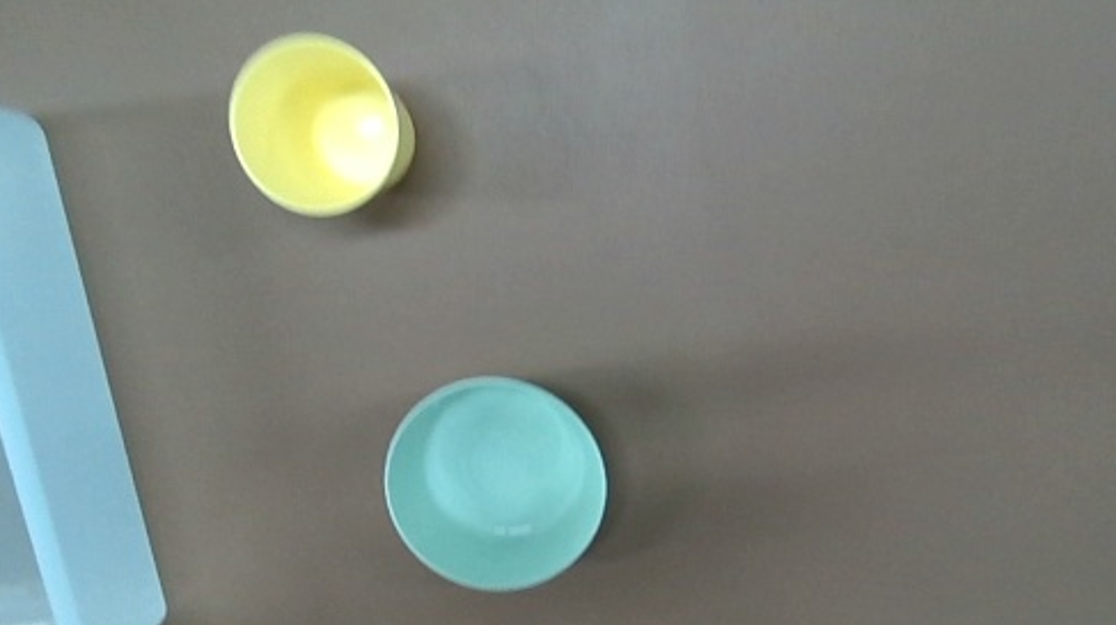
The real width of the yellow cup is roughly 86mm.
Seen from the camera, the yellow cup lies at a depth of 469mm.
